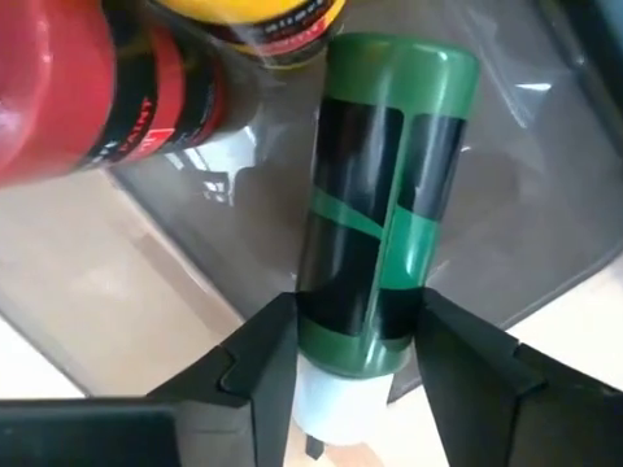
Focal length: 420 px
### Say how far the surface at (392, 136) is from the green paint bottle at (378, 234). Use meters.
0.021 m.

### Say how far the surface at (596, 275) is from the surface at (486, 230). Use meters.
0.040 m.

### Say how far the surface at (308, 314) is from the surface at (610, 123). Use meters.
0.101 m.

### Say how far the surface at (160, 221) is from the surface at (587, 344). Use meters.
0.145 m.

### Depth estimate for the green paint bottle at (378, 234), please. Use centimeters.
9.0 cm.

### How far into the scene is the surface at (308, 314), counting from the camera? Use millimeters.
102 mm.

